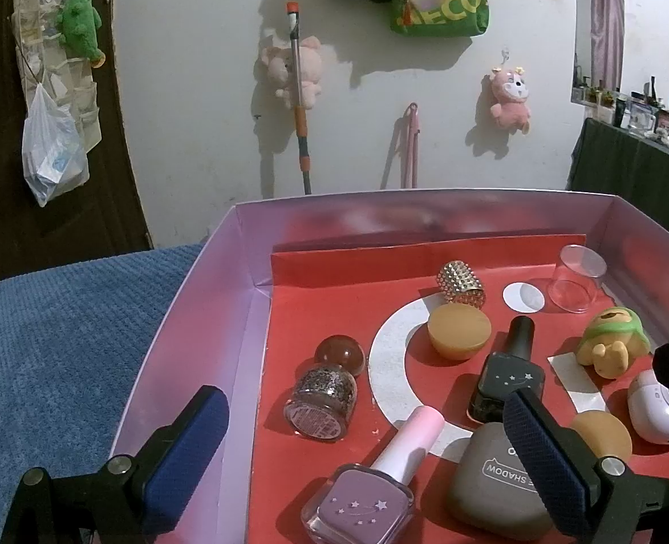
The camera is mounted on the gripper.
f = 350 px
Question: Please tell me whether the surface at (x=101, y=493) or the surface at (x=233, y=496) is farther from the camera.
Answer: the surface at (x=233, y=496)

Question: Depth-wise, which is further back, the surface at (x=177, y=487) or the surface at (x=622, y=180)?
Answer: The surface at (x=622, y=180) sits farther back.

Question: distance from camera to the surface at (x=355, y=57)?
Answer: 40.3 inches from the camera.

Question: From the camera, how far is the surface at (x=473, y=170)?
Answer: It's roughly 49.5 inches from the lens.

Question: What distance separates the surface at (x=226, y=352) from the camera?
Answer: Around 7.3 inches.

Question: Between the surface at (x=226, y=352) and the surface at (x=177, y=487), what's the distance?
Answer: About 4.6 inches apart.

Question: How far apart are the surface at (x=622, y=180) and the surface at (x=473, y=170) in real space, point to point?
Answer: Roughly 23.8 inches in a straight line.

